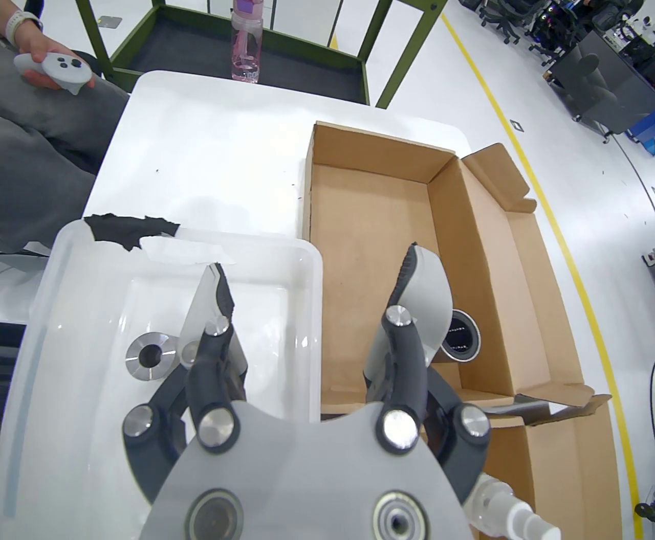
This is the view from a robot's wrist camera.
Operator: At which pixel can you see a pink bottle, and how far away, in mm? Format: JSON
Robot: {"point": [244, 40], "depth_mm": 570}
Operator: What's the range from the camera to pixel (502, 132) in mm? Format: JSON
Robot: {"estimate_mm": 1746}
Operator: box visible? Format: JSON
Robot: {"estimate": true}
